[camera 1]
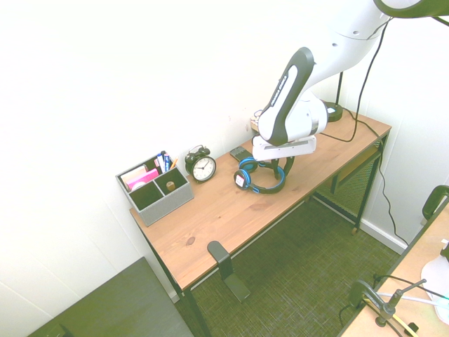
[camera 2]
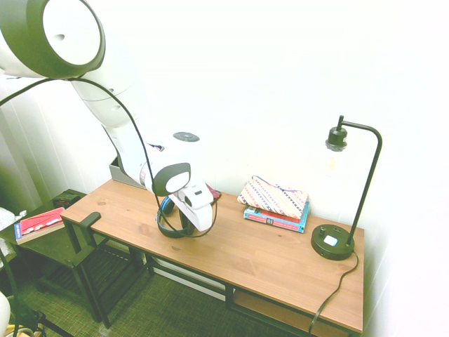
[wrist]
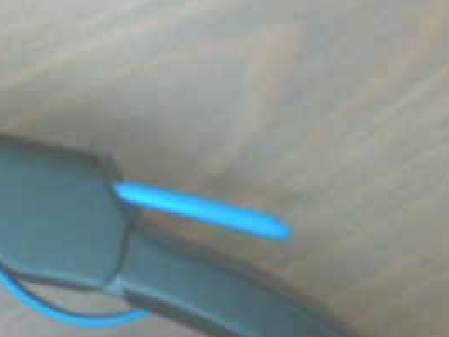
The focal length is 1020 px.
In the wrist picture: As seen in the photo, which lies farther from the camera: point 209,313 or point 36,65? Point 36,65
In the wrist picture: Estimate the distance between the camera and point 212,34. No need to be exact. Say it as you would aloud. One hundred fifty-seven millimetres
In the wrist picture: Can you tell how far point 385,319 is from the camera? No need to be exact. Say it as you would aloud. One hundred fifty-six millimetres
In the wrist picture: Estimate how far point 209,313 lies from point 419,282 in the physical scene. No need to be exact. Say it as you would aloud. Forty-nine millimetres
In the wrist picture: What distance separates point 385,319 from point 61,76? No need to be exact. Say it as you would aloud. Sixty-two millimetres
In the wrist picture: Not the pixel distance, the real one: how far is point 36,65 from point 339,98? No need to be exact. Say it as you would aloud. Forty-seven millimetres
